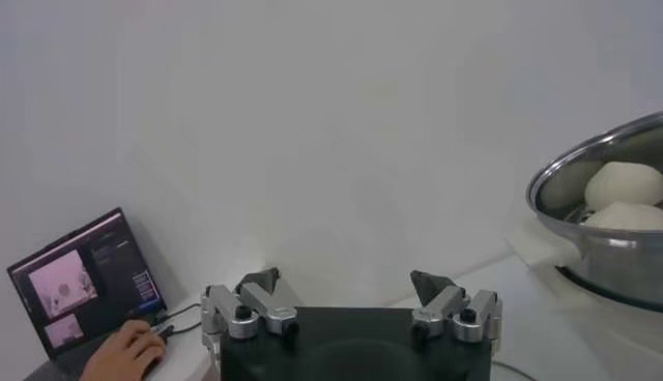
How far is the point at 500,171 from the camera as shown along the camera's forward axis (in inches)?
25.96

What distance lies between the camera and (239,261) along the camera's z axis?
76.1cm

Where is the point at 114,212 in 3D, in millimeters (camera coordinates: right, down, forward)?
(-479, 46, 740)

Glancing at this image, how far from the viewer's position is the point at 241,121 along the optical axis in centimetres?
69.7

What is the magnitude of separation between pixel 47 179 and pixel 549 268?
988mm

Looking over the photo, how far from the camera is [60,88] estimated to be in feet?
2.377

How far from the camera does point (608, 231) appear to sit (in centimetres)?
27.5

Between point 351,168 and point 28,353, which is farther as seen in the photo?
point 28,353

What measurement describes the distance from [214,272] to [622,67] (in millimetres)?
887

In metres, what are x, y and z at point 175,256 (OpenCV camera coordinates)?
(-0.360, 0.147, 0.775)

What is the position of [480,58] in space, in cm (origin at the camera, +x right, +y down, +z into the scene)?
(26.9, -24.4, 62.0)

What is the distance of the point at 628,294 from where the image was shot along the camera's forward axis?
0.949ft

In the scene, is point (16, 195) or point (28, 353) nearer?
point (16, 195)

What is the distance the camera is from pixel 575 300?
1.116ft

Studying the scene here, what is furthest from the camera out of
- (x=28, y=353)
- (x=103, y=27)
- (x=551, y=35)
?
(x=28, y=353)

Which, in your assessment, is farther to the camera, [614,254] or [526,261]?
[526,261]

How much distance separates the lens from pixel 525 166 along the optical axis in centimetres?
65.2

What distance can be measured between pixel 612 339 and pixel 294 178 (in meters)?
0.545

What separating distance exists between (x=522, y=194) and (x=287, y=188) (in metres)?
0.470

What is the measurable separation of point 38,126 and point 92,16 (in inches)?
10.90

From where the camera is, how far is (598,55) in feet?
1.926

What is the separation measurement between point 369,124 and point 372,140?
0.101 feet

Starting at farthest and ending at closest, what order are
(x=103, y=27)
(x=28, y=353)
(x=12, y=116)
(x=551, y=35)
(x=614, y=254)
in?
1. (x=28, y=353)
2. (x=12, y=116)
3. (x=103, y=27)
4. (x=551, y=35)
5. (x=614, y=254)
